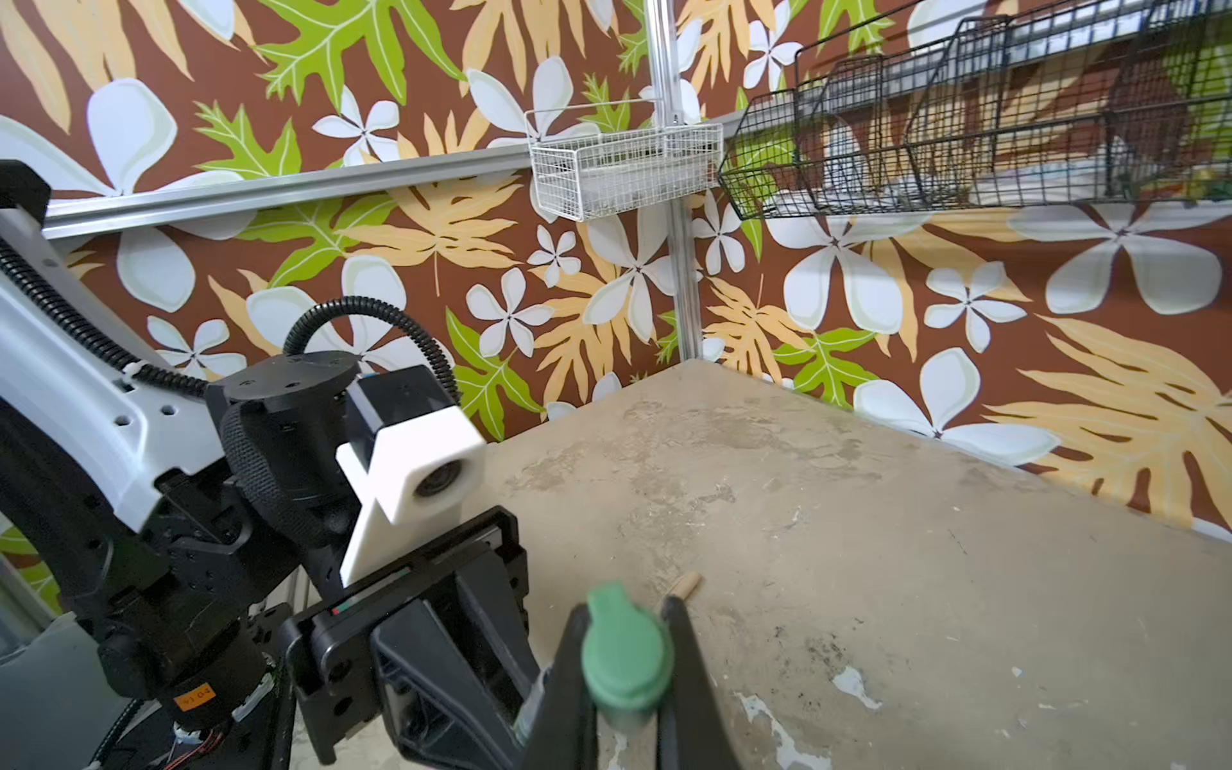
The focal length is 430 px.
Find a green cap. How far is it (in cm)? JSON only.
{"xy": [626, 645], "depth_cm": 6.6}
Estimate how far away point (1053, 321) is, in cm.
43.6
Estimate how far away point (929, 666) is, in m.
0.315
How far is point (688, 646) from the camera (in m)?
0.077
